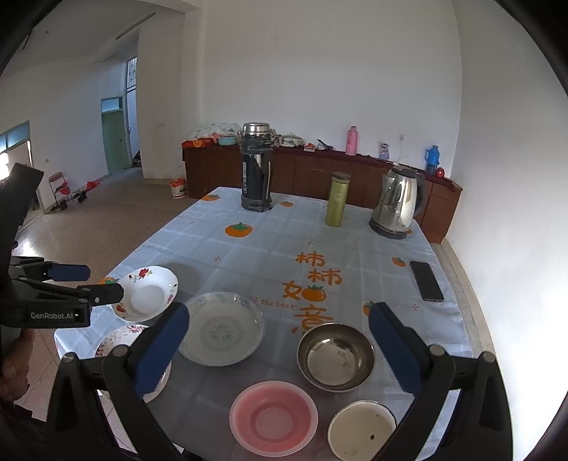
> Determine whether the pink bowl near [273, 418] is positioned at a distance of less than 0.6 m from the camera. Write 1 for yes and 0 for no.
1
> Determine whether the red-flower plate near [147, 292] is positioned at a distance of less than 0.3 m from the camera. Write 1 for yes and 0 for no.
0
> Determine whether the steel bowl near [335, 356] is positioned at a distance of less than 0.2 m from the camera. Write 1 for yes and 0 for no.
0
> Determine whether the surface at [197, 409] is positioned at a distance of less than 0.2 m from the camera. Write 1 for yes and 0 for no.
0
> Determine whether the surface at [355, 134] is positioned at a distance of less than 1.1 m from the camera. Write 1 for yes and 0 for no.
0
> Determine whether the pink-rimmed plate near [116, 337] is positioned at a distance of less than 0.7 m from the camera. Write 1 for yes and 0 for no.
1
